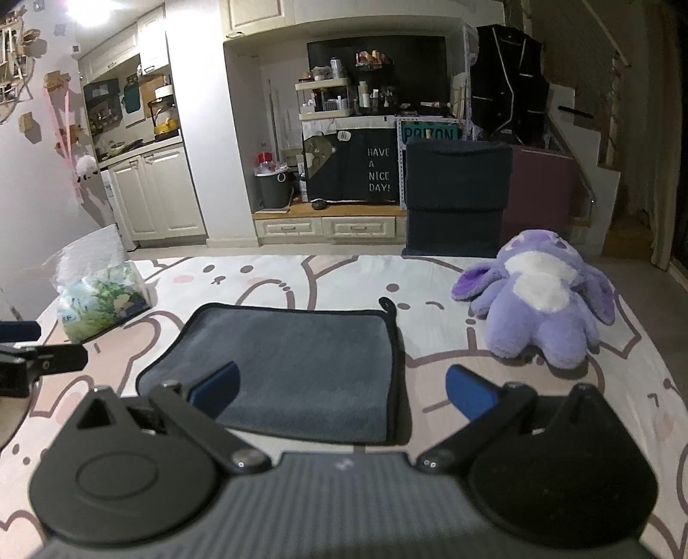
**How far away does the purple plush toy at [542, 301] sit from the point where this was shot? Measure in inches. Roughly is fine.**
13 in

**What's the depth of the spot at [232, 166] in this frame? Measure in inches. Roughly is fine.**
76 in

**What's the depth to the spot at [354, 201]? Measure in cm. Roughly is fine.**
206 cm

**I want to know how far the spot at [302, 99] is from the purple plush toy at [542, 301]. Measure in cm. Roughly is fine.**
205 cm

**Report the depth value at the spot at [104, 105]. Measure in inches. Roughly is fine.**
82 in

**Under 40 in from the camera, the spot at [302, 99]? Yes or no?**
no

